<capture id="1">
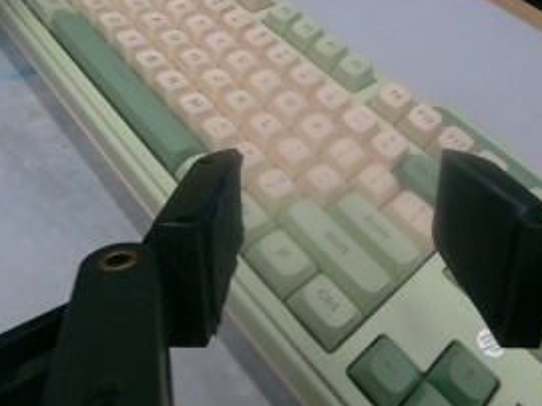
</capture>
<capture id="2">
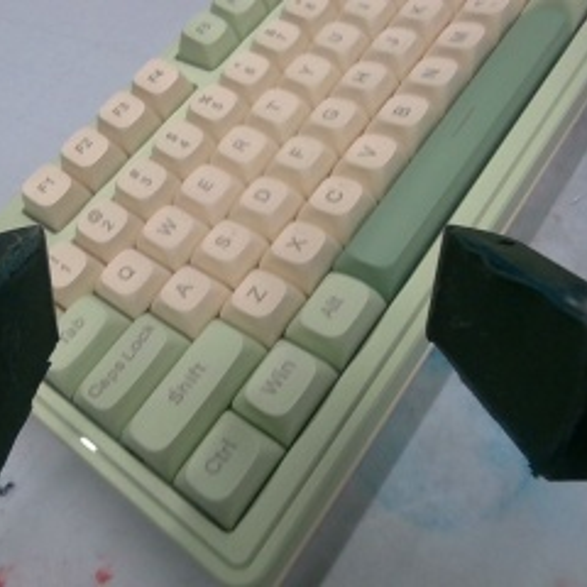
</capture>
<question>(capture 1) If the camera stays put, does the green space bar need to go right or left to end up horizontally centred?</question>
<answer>right</answer>
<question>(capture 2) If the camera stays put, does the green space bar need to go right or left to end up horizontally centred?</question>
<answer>left</answer>
